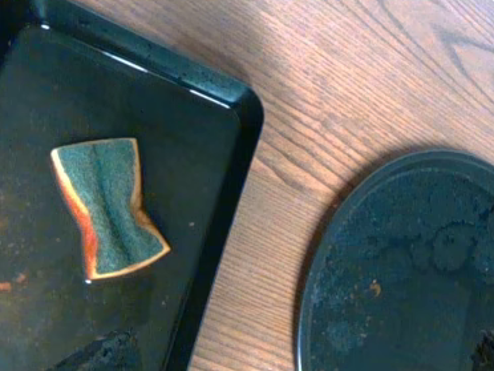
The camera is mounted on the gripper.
need to line up on the rectangular tray seen at (61, 83), how much each way
1. right by 0.18 m / up by 0.01 m
2. left by 0.18 m / up by 0.01 m
2
how far in front of the tool tip is the rectangular tray seen at (61, 83), along the approach
1. 0.24 m
2. 0.51 m
1
